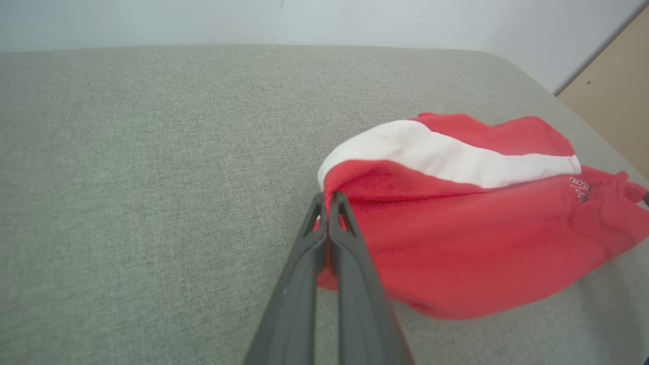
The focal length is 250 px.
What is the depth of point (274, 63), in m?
0.278
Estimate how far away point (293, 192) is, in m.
0.178
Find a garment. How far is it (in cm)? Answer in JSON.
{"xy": [483, 249], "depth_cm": 17.4}
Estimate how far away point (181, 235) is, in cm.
14.5
